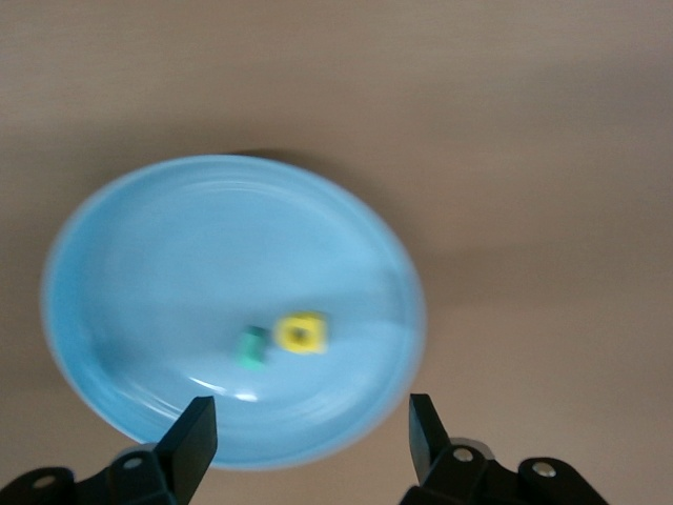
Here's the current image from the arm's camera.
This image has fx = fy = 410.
Of the spot at <32, 407> and the spot at <216, 245>, the camera is closer to the spot at <216, 245>.
The spot at <182, 286> has a depth from the camera of 22.9 cm.
The distance between the camera and the spot at <264, 388> comes out to 25.9 cm.
The camera depth at the spot at <342, 57> is 19.2 cm.
The spot at <416, 204> sits 22.2 cm from the camera.
